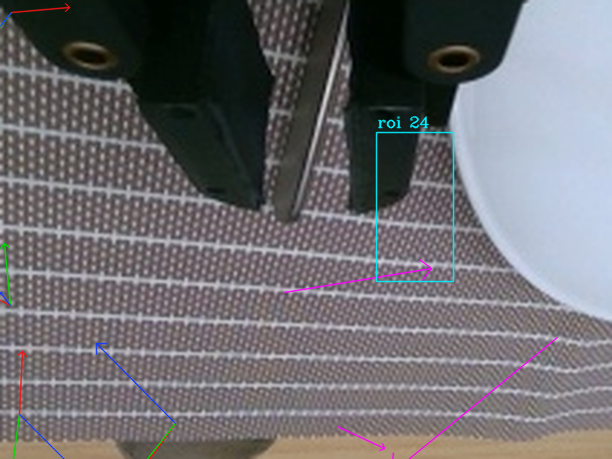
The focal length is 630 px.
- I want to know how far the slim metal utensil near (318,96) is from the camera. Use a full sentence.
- The slim metal utensil near (318,96) lies at roughly 12.0 cm from the camera.
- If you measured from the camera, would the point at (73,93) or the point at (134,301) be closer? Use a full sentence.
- Of the point at (73,93) and the point at (134,301), nearest the camera position is the point at (73,93).
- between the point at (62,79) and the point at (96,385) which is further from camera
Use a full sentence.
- Between the point at (62,79) and the point at (96,385), the one lying at greater depth is the point at (96,385).
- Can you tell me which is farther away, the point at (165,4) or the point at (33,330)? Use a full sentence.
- Of the point at (165,4) and the point at (33,330), the one sitting further away is the point at (33,330).
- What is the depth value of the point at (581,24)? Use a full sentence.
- The depth of the point at (581,24) is 13.0 cm.
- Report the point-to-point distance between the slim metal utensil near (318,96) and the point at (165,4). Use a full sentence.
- The point at (165,4) lies at a distance from the slim metal utensil near (318,96) of about 4.8 cm.
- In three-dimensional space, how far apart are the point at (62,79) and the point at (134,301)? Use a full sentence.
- The distance of the point at (62,79) from the point at (134,301) is about 6.1 cm.
